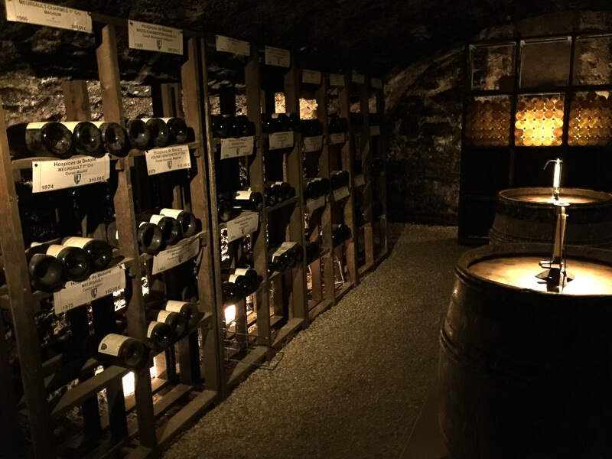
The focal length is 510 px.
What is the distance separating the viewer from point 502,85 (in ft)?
16.3

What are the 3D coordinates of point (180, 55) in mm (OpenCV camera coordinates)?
(-638, -887, 2590)

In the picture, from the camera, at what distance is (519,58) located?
4.76 metres

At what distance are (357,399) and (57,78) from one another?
6.93ft

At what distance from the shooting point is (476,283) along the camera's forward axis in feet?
4.10

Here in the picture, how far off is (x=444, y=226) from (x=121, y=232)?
15.8 ft

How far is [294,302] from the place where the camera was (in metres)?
3.49

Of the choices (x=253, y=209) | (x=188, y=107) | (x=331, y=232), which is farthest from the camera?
(x=331, y=232)

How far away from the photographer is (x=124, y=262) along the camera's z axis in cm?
201

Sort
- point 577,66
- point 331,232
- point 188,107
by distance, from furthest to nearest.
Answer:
point 577,66 → point 331,232 → point 188,107

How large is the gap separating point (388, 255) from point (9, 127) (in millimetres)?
3830

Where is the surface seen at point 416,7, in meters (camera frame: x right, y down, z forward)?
(0.80, -1.61, 3.67)

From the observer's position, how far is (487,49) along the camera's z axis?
5.47 meters

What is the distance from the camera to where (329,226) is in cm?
380

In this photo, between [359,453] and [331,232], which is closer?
[359,453]

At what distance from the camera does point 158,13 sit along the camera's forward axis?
2193mm

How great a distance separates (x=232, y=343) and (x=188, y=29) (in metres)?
1.87

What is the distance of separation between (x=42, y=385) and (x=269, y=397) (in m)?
1.22

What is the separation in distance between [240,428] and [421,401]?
0.91m

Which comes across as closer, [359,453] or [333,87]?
[359,453]

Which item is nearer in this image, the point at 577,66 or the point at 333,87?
the point at 333,87

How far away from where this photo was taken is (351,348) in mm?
3174

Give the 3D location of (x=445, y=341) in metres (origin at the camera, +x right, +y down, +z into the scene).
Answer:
(0.38, 0.31, 1.39)
